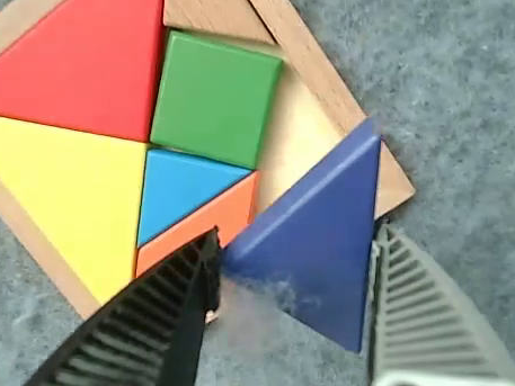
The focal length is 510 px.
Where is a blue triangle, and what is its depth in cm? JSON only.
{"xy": [317, 221], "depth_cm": 11.5}
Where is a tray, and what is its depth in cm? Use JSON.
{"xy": [272, 1], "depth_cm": 15.1}
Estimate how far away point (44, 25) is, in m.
0.16
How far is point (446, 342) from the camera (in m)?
0.09
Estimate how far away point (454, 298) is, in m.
0.10
